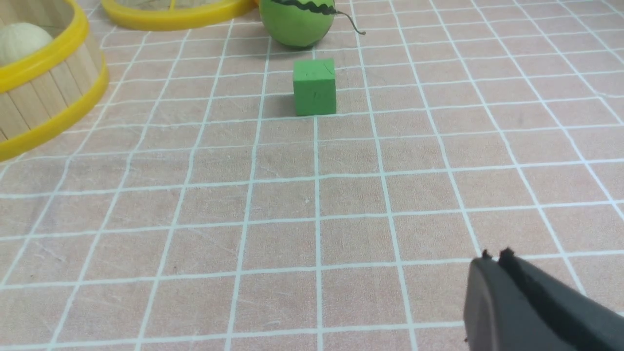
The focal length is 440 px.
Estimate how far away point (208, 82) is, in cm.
43.1
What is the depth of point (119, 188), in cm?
33.0
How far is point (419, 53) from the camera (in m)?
0.445
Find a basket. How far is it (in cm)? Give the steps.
Pixel: (142, 15)
Opposite edges: (108, 15), (240, 15)
Span in the image = 240 - 108 = 132 px
True span ≈ 15.9 cm
Distance from the camera = focal length × true span / span in the image = 440 × 15.9 / 132 = 53.0 cm
